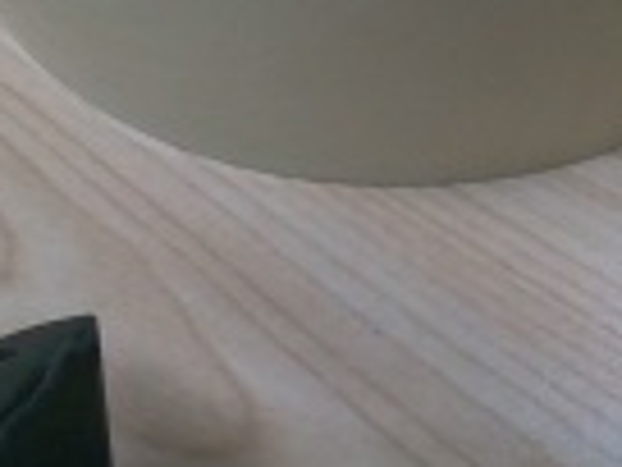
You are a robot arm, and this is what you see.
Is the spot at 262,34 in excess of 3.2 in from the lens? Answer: Yes.
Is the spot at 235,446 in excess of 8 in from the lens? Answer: No.
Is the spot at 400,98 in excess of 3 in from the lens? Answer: Yes.
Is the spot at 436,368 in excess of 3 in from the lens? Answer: Yes.
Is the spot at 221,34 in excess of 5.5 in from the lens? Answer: No.
